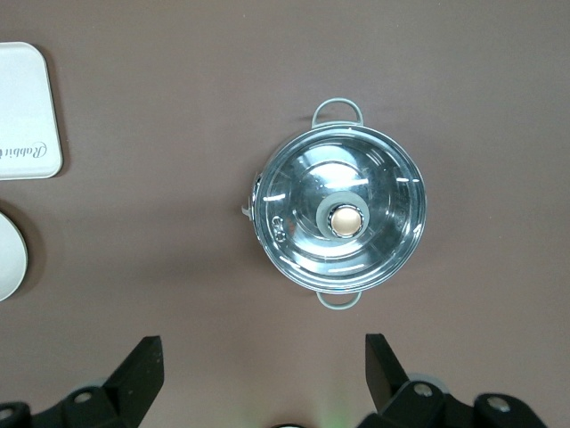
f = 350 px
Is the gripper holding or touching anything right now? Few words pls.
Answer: No, nothing.
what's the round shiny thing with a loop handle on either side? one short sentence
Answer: It's a cooking pot with a lid.
Depth reading at the point at x=236, y=115?
Answer: ~585 mm
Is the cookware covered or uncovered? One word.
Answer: Covered
depth from camera for the pot at x=338, y=209
Answer: ~438 mm
Does the camera see the point at x=152, y=78 at a greater distance than the point at x=419, y=230?
Answer: yes
Can you tell me whether the point at x=521, y=389 or the point at x=525, y=47 is closer to the camera?
Answer: the point at x=525, y=47
